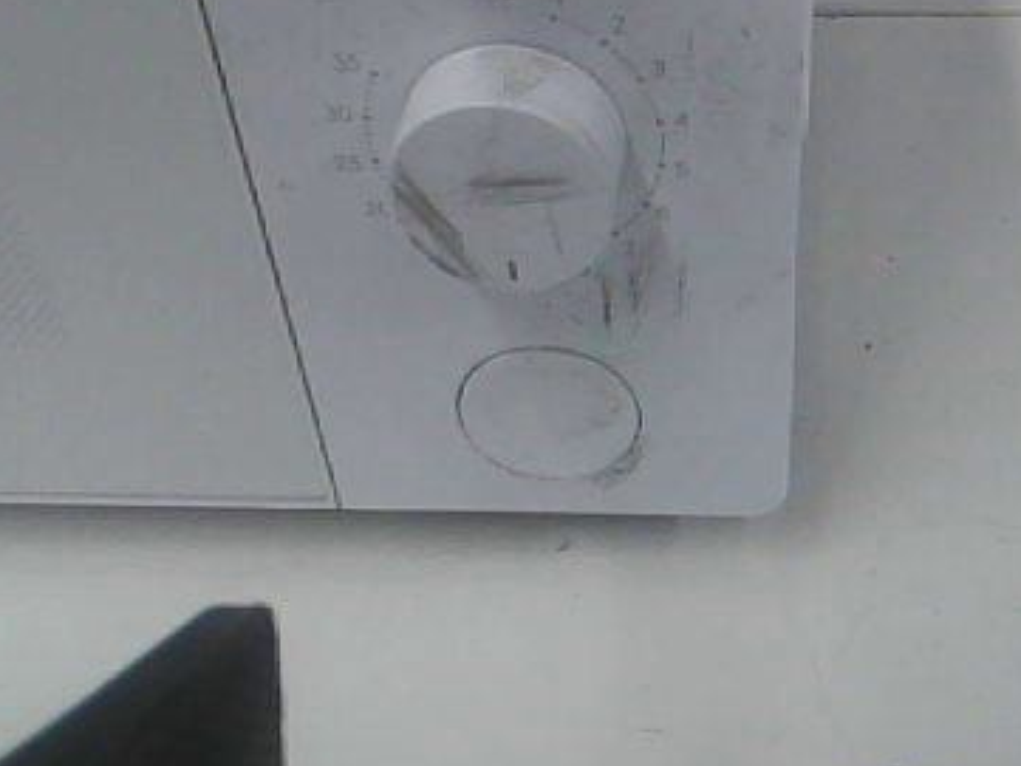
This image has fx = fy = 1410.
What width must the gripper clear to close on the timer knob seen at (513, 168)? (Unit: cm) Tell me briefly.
The width of the timer knob seen at (513, 168) is 3.6 cm.
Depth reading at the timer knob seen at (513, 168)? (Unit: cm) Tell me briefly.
The timer knob seen at (513, 168) is at a depth of 21.5 cm.
